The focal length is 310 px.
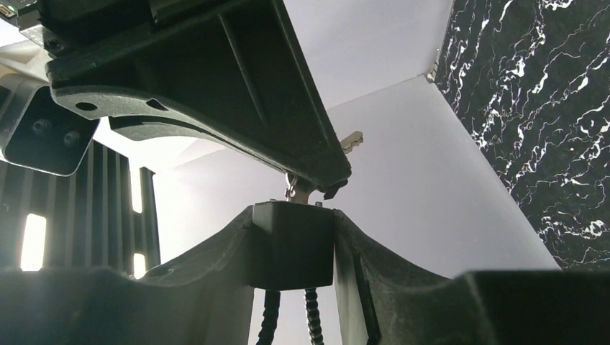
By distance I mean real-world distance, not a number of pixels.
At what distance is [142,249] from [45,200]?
0.847 m

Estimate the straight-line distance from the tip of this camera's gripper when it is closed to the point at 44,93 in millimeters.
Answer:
135

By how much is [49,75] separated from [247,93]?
0.078 meters

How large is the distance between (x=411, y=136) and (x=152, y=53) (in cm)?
89.3

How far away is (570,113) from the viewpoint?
51.3 centimetres

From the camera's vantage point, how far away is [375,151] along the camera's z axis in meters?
0.928

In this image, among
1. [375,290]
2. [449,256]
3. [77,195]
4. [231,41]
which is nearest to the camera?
[375,290]

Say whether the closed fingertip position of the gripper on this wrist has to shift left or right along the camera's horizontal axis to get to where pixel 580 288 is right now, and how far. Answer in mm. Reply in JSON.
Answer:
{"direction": "right", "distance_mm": 32}

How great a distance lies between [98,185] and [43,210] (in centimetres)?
52.2

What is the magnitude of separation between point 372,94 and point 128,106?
3.164 feet

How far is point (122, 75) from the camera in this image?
0.410 ft

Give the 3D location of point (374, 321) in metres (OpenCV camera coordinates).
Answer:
(0.015, 0.029, 0.061)

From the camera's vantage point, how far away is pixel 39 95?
149 mm

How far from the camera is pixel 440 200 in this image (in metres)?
0.827

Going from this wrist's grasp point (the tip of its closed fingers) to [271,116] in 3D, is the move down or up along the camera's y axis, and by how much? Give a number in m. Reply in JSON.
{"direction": "up", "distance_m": 0.041}

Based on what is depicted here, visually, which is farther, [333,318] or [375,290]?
[333,318]

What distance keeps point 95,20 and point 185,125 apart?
5.3 cm

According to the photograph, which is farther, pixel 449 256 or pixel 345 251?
pixel 449 256

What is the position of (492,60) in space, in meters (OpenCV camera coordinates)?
(0.410, -0.244, 0.653)

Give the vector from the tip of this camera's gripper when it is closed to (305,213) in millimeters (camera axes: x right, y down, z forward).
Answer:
(5, -4, -34)

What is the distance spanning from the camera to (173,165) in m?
1.036

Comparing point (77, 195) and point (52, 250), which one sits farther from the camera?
point (77, 195)

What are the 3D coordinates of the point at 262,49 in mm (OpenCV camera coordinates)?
(-15, -51, 125)

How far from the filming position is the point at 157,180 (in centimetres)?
104.5

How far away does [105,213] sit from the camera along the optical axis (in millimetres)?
2424

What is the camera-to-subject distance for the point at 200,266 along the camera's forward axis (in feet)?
0.252

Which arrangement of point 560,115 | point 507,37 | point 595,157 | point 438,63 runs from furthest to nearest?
1. point 438,63
2. point 507,37
3. point 560,115
4. point 595,157
